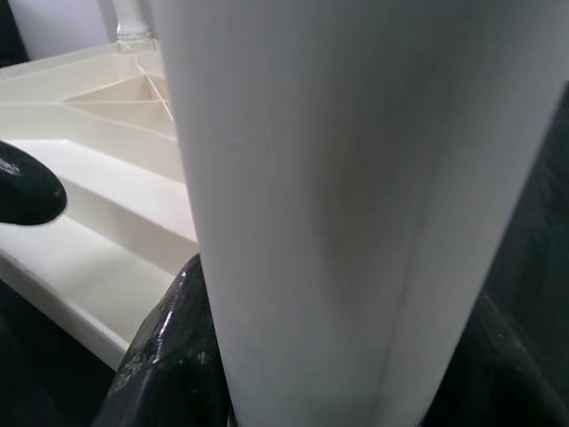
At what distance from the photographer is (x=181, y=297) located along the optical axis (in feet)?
0.22

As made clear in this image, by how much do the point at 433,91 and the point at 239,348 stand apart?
45 millimetres

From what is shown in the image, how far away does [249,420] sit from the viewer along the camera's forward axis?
0.208 ft

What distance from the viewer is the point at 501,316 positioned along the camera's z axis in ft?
0.20

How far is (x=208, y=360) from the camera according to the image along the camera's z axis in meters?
0.06

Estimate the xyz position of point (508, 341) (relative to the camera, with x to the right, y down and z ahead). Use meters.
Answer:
(0.035, 0.020, 0.059)

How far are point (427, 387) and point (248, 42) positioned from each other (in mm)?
57

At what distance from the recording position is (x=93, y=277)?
187 millimetres

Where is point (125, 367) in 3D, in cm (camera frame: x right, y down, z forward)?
(-2.5, 2.4, 5.7)

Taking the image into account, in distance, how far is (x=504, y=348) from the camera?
2.28 inches

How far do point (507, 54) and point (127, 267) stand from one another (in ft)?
0.64

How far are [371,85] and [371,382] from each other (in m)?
0.04

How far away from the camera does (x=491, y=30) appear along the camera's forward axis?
0.134ft

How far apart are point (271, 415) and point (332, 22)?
57 mm

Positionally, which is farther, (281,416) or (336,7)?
(281,416)

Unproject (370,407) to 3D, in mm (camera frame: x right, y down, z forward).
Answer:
(13, 29, 57)

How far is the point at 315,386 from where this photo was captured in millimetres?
55

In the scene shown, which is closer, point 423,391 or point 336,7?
point 336,7

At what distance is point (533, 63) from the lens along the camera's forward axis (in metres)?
0.04
